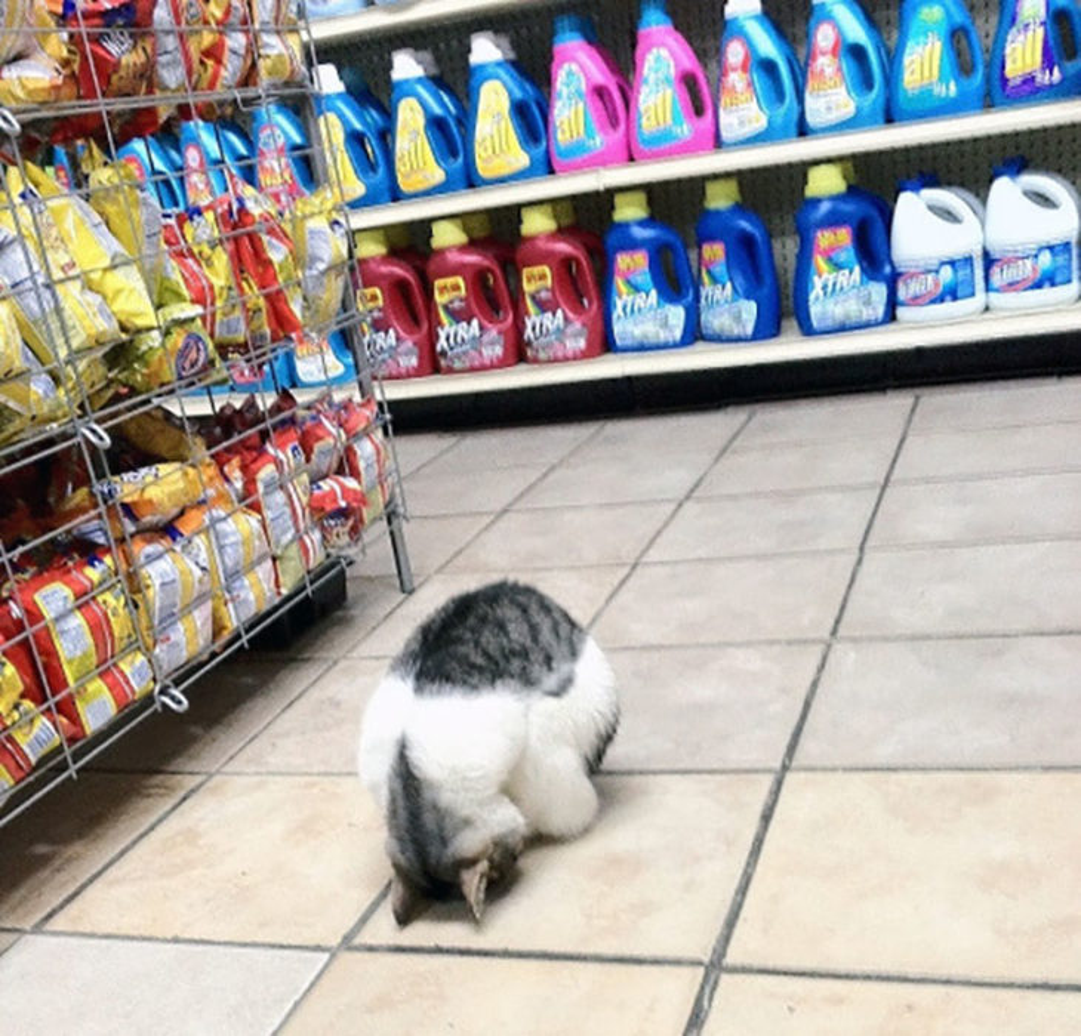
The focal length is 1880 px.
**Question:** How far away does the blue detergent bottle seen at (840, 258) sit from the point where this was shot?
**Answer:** 2.89 metres

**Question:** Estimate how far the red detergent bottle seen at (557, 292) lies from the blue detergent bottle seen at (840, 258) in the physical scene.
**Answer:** 0.46 metres

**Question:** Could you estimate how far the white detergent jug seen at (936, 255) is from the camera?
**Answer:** 2.84 metres

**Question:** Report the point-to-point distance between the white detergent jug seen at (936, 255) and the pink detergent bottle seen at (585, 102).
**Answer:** 0.59 metres

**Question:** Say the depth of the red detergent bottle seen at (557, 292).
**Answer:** 3.04 metres

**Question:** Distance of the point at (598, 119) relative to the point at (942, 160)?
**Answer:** 0.55 metres

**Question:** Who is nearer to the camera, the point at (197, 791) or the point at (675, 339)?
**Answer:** the point at (197, 791)

